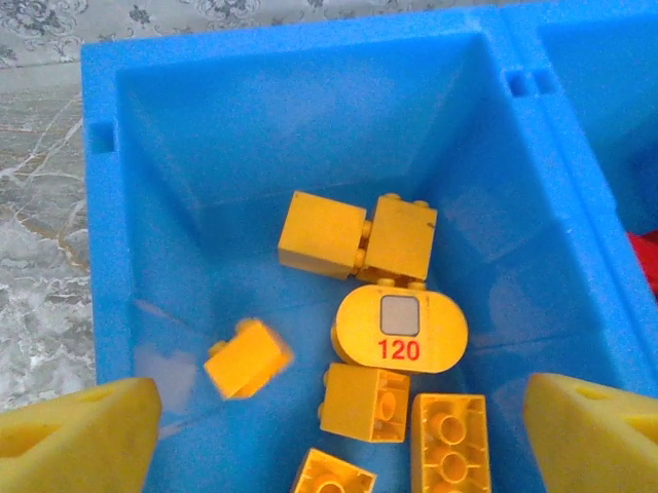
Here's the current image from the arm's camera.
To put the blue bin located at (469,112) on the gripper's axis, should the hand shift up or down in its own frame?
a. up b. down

a

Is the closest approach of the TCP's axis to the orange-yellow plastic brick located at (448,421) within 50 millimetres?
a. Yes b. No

b

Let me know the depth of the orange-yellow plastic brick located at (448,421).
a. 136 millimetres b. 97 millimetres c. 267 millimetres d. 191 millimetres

d

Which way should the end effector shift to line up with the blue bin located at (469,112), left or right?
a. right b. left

a

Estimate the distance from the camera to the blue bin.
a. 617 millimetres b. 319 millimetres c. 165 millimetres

c

